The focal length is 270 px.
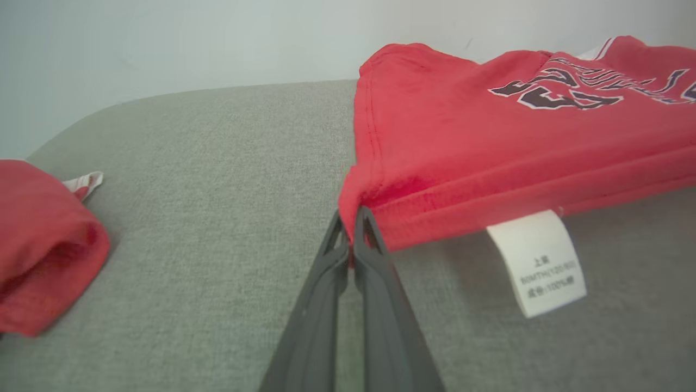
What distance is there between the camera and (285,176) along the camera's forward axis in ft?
0.588

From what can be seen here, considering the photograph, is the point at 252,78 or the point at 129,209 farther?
the point at 252,78

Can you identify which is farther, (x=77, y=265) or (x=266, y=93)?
(x=266, y=93)

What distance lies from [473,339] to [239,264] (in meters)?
0.117

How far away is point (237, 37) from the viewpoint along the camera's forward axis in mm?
418

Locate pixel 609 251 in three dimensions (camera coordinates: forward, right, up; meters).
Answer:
(0.132, 0.138, -0.023)

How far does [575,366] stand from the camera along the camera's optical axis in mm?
102

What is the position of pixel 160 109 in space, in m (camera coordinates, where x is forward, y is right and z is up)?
(0.290, -0.214, 0.113)

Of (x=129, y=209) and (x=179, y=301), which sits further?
(x=129, y=209)

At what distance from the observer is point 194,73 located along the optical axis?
446 millimetres

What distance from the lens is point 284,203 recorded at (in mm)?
162

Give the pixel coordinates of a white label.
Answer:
[538,262]

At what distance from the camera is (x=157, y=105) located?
0.300m

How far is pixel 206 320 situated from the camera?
120 mm

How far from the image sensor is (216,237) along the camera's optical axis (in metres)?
0.148

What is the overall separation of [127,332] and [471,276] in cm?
16.5

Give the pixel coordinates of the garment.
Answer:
[451, 142]

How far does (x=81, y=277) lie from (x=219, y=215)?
0.075 meters

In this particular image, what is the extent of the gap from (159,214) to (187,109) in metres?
0.171
